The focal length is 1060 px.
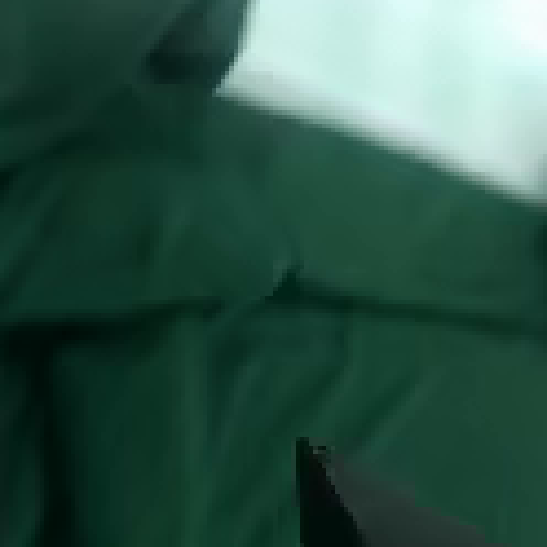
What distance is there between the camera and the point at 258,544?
1.300 ft

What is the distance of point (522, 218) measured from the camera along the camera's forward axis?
1.804 feet

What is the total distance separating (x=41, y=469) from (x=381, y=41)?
23.7 centimetres

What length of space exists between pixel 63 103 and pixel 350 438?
19.6 centimetres

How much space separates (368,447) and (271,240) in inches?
4.32

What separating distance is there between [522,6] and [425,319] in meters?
0.171

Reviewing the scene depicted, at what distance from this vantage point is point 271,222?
1.327ft

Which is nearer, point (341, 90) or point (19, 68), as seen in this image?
point (19, 68)

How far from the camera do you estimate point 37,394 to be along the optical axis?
32.1cm

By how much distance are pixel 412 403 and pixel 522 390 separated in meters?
0.100

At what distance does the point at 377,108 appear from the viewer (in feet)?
1.493

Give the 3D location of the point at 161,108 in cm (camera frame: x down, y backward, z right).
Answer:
(-5.6, -36.2, -3.8)

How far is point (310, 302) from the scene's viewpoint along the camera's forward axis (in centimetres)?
43.1

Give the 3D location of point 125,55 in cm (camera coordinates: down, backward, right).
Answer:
(-7.1, -34.4, -4.8)

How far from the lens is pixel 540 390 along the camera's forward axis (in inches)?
22.49

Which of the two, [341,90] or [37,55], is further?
[341,90]

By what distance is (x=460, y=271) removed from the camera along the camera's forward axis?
50.8 centimetres

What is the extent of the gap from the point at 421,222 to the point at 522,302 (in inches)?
3.82

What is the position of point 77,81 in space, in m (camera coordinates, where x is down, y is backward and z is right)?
(-0.060, -0.330, -0.061)

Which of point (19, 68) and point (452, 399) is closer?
point (19, 68)

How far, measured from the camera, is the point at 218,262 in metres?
0.372
